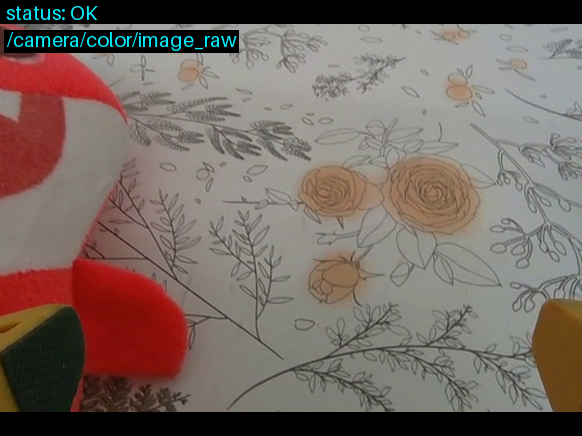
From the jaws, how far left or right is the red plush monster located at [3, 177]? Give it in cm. 7.9 left
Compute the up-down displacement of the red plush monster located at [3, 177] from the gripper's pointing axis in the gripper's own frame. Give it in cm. 1.4 up
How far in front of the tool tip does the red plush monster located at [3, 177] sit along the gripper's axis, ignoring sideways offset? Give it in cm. 3.6
